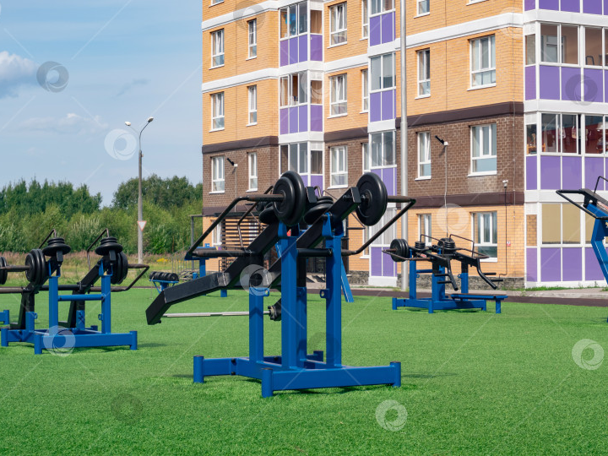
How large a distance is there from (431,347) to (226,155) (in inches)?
1193

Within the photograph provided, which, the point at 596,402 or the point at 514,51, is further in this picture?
the point at 514,51

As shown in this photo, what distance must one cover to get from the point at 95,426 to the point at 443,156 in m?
26.2

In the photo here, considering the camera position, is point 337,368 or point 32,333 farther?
point 32,333

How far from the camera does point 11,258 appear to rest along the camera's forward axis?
47219 mm

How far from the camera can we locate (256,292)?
26.9 ft

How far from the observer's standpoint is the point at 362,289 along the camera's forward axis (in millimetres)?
32344

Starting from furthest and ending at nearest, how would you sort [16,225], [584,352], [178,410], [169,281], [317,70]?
[16,225]
[317,70]
[169,281]
[584,352]
[178,410]

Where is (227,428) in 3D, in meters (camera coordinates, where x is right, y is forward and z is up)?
(-0.55, 6.34, -1.45)

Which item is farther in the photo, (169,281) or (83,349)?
(169,281)

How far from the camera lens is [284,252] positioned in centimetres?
794

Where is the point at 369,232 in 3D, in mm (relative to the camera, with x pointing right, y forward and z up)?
(2644, 35500, -188)

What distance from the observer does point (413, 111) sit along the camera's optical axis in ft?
107

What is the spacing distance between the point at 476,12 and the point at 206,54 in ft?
52.7

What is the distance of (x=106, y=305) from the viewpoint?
12.1 m

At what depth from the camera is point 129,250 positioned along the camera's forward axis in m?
62.9

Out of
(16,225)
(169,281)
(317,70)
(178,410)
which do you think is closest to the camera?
(178,410)

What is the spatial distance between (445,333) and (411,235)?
1888 cm

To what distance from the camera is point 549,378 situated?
8805mm

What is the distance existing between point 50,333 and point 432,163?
22.0 m

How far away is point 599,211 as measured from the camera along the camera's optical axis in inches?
585

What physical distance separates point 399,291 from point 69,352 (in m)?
19.3

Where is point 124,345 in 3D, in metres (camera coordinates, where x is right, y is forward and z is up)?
(-2.49, 12.21, -1.64)
